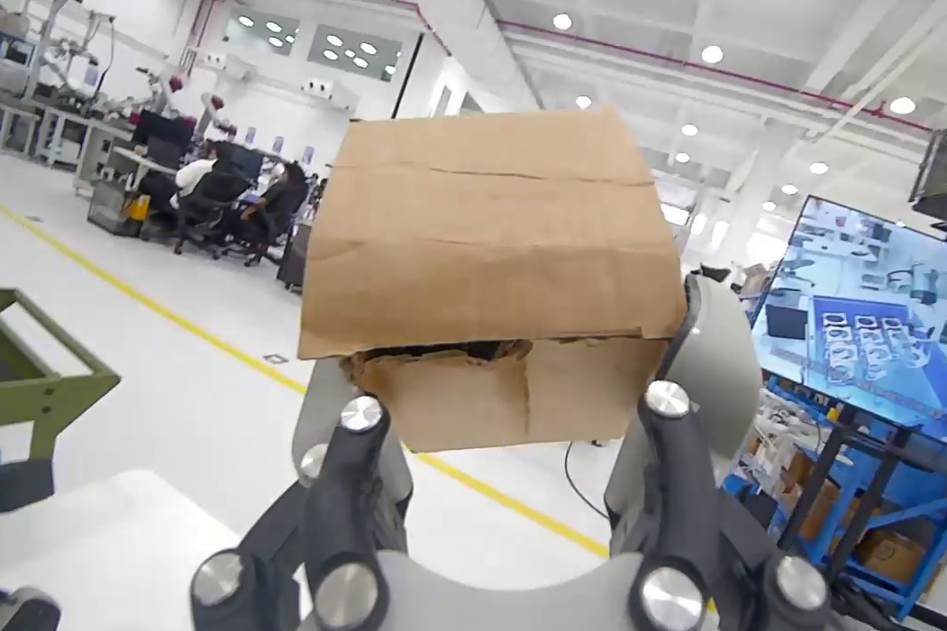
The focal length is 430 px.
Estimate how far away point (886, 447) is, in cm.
174.8
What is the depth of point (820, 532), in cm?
233.5
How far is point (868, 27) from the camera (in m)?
3.315
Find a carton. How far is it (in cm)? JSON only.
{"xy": [485, 268], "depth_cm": 9.1}
